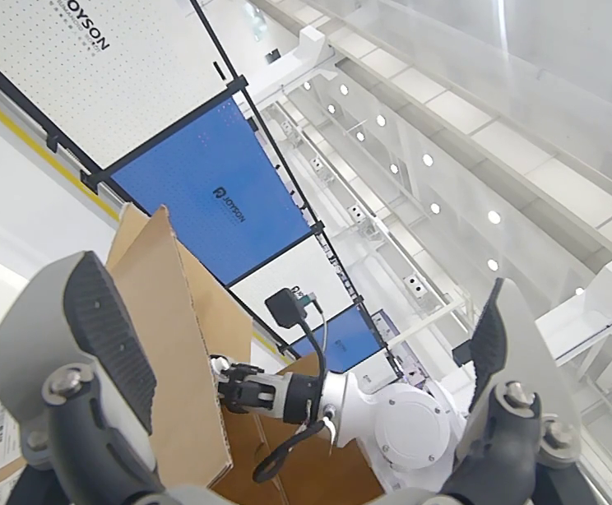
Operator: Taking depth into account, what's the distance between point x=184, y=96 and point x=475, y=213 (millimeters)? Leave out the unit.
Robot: 5248
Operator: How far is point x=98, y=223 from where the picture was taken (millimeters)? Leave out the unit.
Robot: 2256
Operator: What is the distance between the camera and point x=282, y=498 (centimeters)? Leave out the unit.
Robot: 47.3
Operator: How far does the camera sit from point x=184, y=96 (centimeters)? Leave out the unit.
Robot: 234.1
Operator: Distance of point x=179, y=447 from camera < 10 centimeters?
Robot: no
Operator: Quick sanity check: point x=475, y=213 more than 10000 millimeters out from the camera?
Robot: no
